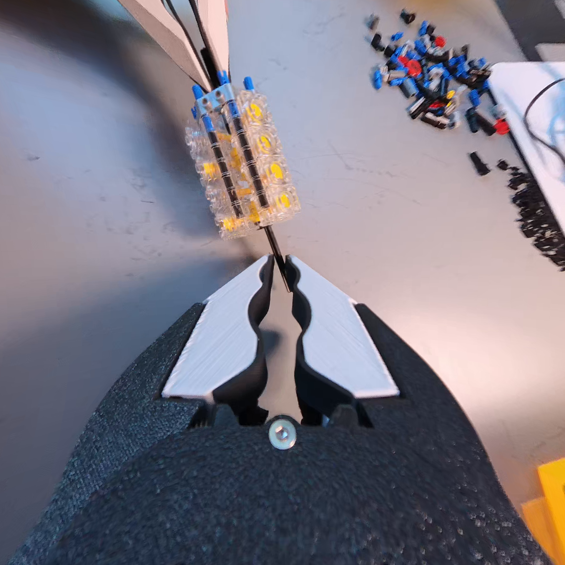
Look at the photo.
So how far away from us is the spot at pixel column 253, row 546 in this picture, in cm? That's 3.8cm.
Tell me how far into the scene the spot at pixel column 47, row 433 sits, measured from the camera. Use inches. Depth: 4.9in.
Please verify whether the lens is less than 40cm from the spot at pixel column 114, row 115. yes
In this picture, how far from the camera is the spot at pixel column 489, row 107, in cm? Roughly 24.7cm.
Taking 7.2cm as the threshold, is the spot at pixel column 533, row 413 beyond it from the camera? yes
